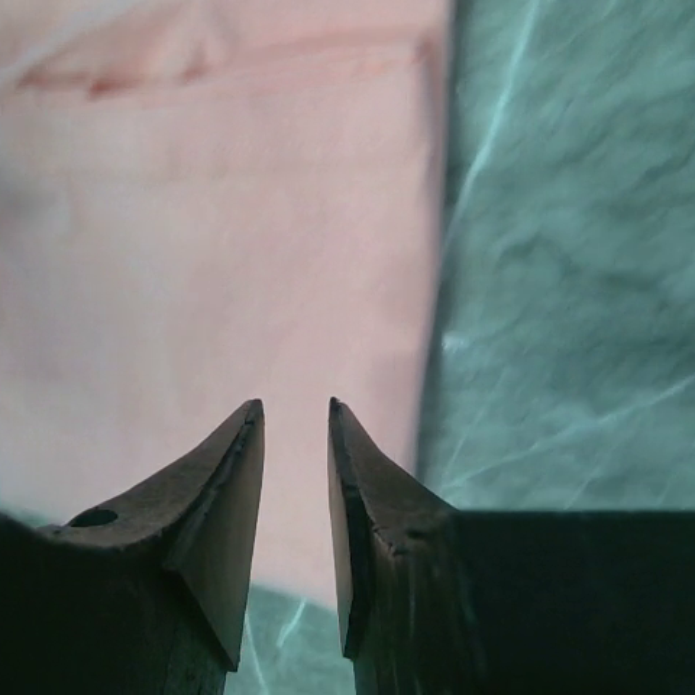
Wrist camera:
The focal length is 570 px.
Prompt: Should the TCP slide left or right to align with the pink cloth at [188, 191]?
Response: left

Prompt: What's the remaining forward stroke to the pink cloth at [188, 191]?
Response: approx. 10.1 centimeters

